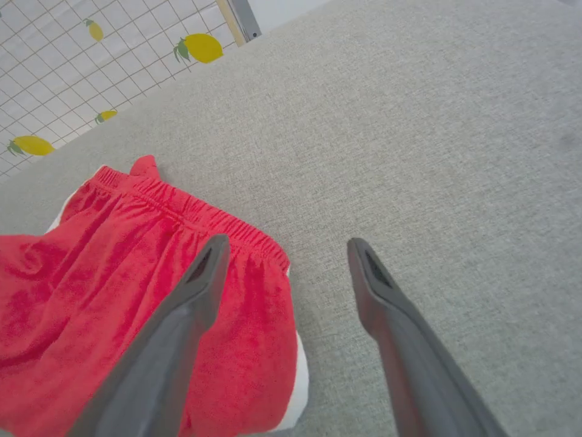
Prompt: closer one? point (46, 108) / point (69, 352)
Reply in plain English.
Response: Of point (46, 108) and point (69, 352), the shallower in depth is point (69, 352).

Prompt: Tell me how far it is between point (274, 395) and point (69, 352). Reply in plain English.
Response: The 3D distance between point (274, 395) and point (69, 352) comes to 118mm.

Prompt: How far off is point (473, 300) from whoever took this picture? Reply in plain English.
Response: The camera's distance to point (473, 300) comes out to 131mm.

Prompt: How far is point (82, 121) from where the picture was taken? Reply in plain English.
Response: Point (82, 121) has a depth from the camera of 812mm.

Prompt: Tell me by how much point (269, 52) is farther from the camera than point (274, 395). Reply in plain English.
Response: Point (269, 52) sits deeper in the scene than point (274, 395), by 185mm.

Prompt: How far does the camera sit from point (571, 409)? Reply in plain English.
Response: The depth of point (571, 409) is 104mm.

